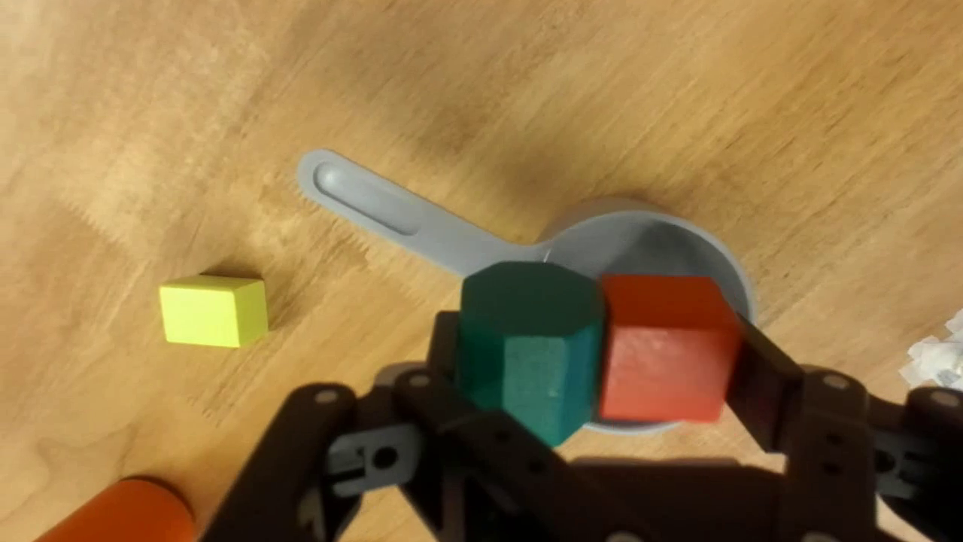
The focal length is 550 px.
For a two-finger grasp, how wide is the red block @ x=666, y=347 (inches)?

About 1.3 inches

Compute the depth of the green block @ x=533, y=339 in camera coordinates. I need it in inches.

About 5.2 inches

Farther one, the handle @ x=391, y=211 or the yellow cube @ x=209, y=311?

The yellow cube

